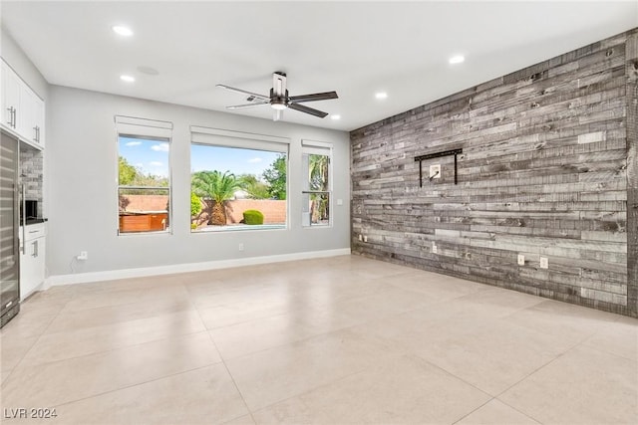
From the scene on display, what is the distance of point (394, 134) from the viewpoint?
5.77 metres

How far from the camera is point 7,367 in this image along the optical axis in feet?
6.72

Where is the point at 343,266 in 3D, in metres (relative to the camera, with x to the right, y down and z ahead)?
(0.45, 0.98, 5.52)

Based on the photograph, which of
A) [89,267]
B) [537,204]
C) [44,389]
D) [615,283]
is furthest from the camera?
[89,267]

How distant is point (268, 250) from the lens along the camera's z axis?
19.3 feet

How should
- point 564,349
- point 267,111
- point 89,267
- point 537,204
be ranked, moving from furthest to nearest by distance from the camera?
point 267,111 → point 89,267 → point 537,204 → point 564,349

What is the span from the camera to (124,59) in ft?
11.4

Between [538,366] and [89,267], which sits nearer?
[538,366]

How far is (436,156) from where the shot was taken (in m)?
4.94

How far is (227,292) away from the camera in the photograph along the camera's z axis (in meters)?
3.88

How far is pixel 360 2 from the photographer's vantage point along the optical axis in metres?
2.54

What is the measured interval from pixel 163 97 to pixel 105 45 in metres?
1.49

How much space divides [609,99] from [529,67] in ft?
3.15

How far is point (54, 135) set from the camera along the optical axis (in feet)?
13.9

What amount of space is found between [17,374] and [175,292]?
1923 millimetres

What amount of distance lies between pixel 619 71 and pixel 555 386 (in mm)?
3204

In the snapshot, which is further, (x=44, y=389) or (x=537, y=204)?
(x=537, y=204)

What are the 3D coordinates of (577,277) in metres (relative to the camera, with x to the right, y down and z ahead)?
(2.87, 0.72, 3.35)

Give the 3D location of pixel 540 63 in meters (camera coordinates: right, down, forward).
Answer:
(2.67, -1.80, 3.63)

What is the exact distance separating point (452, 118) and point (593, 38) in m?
1.80

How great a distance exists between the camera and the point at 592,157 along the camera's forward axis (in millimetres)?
3229

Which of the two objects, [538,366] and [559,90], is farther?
[559,90]

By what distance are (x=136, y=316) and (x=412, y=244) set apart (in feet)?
14.0
